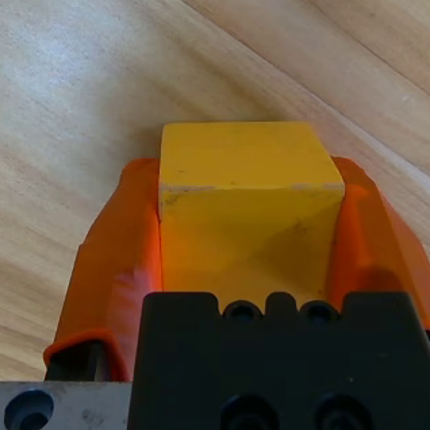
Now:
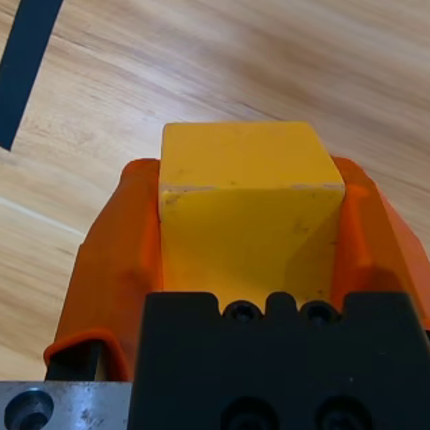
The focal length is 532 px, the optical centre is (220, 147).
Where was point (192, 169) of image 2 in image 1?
moved
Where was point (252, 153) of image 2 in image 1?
moved
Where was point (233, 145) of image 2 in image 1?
moved
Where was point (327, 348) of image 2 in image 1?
on the gripper
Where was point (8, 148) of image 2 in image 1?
out of view
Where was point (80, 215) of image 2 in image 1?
out of view
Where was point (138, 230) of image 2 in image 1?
on the gripper
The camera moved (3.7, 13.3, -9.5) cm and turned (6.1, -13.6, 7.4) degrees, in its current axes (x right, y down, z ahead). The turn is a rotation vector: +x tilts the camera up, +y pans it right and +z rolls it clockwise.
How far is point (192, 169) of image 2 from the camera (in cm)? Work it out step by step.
Match in image 1: it moved, so can't triangulate
Depth by eye ≈ 12.8 cm
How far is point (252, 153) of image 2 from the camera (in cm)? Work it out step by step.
Match in image 1: it moved, so can't triangulate
Depth by eye ≈ 13.5 cm
